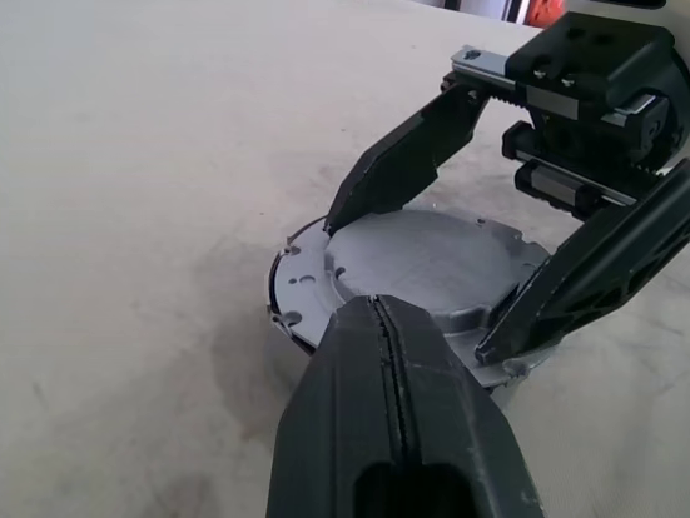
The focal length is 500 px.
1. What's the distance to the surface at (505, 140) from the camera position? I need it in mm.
185 millimeters.
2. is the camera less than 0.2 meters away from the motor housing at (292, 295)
Yes.
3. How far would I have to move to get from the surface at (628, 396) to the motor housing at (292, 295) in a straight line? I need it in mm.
125 millimeters.
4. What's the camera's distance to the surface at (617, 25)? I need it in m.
0.15 meters.
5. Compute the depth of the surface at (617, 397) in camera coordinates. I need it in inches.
7 inches.
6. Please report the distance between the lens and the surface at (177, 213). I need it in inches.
10 inches.
